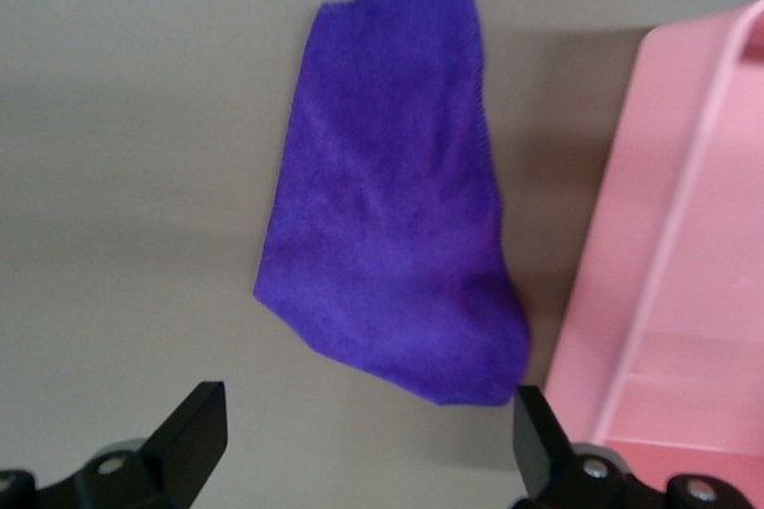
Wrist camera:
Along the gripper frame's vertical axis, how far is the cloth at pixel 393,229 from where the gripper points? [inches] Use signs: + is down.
-1.3
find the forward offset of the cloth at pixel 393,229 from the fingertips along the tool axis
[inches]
6.2
